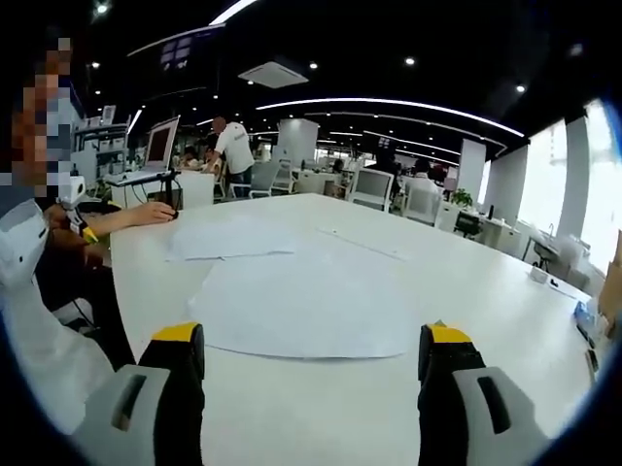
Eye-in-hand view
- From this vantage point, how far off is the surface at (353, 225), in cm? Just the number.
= 73.7
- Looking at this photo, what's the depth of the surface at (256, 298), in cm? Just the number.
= 30.1
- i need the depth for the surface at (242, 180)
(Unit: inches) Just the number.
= 98.6
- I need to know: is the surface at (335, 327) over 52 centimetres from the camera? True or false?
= False.
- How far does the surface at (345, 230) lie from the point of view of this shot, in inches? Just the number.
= 26.7
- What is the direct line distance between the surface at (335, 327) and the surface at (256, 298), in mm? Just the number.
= 129
